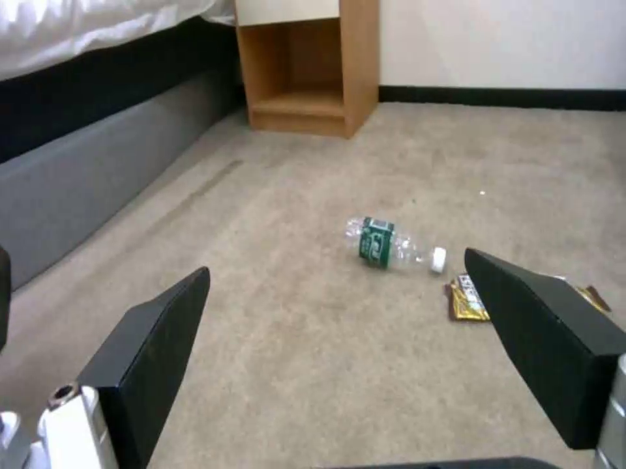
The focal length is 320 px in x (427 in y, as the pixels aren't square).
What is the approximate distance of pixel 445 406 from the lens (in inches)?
15.78

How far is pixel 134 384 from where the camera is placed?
0.080 metres

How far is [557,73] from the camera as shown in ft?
3.238

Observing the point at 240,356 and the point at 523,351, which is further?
the point at 240,356

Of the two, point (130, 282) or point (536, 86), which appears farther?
point (536, 86)

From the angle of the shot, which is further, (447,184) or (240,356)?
(447,184)

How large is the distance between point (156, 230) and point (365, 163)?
1.858 ft

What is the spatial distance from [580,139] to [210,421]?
1.032 metres

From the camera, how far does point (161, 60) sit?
93.8 centimetres

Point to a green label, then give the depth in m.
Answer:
(385, 242), 0.561 m

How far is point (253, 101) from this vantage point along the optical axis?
1.182 m

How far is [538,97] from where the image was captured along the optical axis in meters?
1.027

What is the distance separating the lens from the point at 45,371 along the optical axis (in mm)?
515

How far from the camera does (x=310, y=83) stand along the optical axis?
4.355 feet

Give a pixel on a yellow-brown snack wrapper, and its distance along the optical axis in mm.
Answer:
(468, 301), 503 mm

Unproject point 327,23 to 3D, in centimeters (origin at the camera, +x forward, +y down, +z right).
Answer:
(123.6, -60.2, 5.9)

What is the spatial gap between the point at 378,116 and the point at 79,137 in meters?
0.898

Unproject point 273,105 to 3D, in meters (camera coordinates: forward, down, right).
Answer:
(1.162, -0.341, -0.140)

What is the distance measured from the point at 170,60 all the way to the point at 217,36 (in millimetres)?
224
